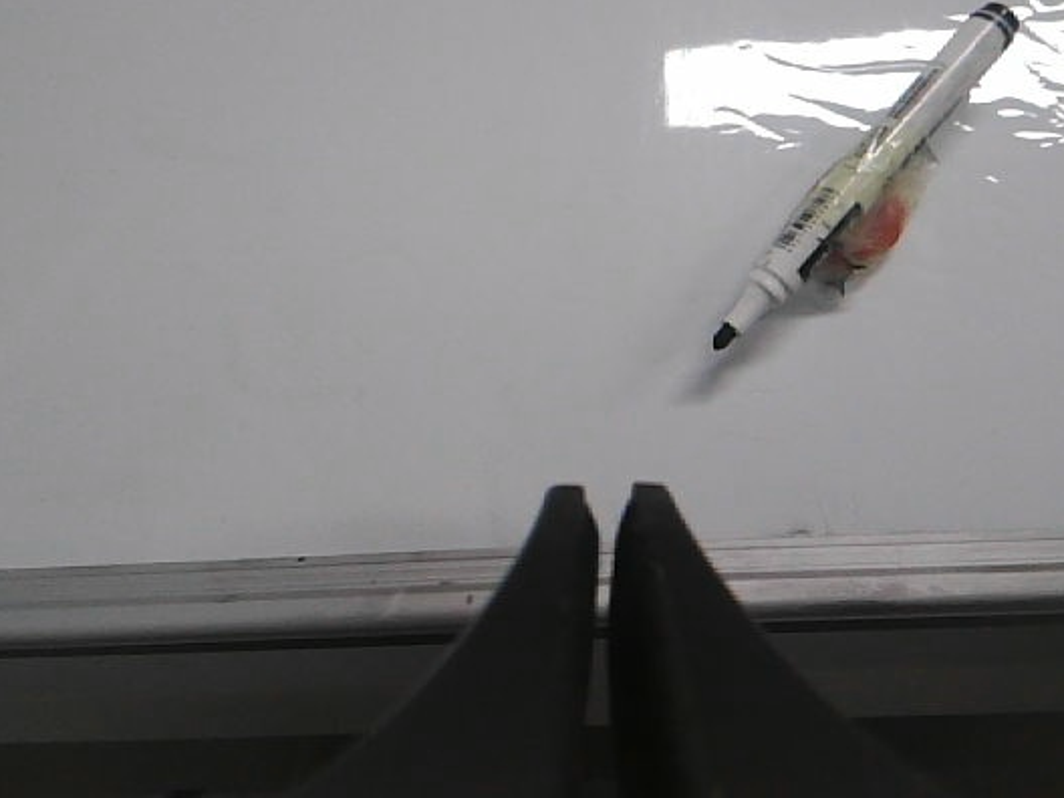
### Whats the length of the marker located at (849, 192)
0.134 m

### Please work out how wide the marker located at (849, 192) is.
0.015 m

### Estimate the distance from the camera to the marker located at (849, 192).
0.286 m

